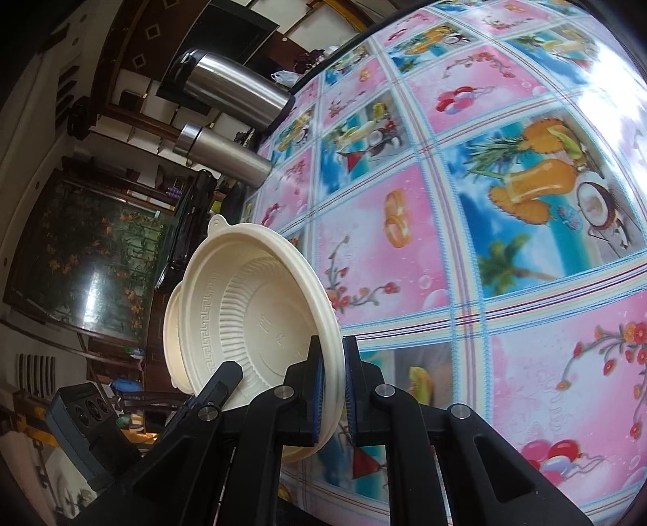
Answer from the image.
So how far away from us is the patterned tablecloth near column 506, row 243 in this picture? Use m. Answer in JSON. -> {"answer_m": 0.126}
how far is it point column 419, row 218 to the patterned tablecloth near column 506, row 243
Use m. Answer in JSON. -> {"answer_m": 0.070}
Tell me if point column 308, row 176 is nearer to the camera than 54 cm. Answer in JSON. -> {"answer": true}
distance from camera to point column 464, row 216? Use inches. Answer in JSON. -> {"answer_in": 5.9}
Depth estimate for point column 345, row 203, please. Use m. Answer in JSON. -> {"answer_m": 0.245}
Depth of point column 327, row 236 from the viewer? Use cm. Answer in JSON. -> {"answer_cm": 25.2}
